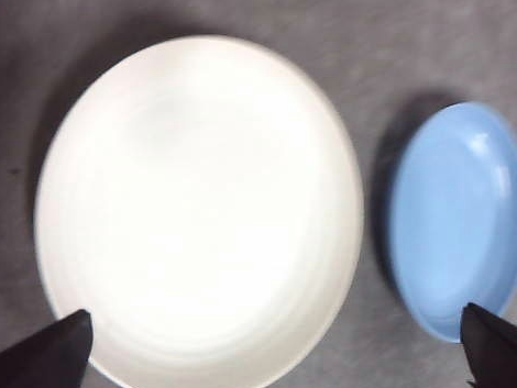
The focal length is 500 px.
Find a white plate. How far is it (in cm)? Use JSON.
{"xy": [199, 217], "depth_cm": 29.5}
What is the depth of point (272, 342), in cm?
31.8
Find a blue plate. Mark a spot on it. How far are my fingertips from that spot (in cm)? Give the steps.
Where the fingertips would meet: pixel (282, 320), depth ≈ 12.3 cm
Blue plate: pixel (460, 217), depth ≈ 44.2 cm
Forward = object depth - fingertip depth = 44.2 - 12.3 = 31.9 cm
Right of the fingertips ≈ 15.9 cm
Down from the fingertips ≈ -1.5 cm
Straight-line distance = sqrt(forward^2 + right^2 + down^2) = sqrt(31.9^2 + 15.9^2 + (-1.5)^2) = 35.7 cm
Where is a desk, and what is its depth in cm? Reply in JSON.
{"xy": [491, 13], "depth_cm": 47.9}
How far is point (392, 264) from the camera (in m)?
0.372
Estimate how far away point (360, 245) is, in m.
0.379
